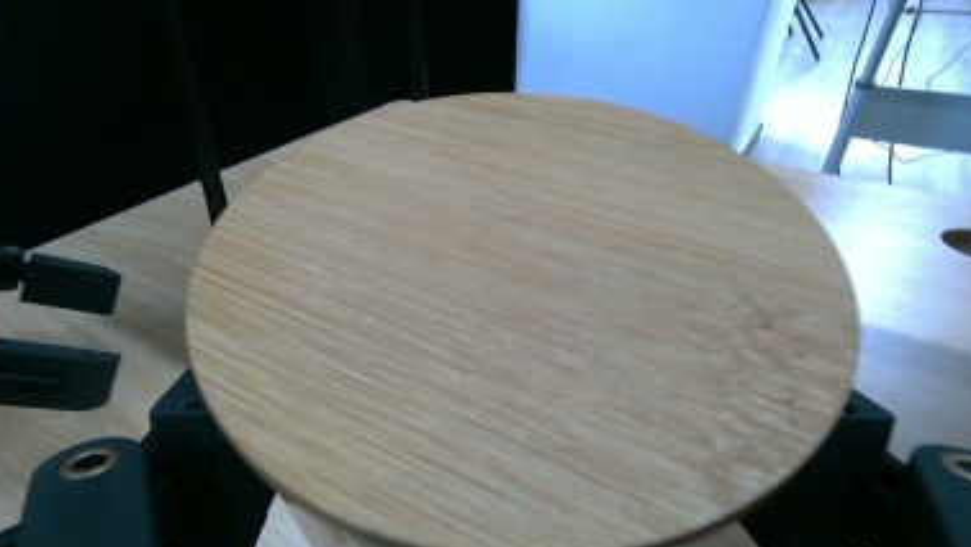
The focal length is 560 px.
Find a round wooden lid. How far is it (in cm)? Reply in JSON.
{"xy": [525, 322], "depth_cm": 7.2}
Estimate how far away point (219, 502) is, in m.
0.081
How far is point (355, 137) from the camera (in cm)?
10.5
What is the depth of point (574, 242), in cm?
8.2
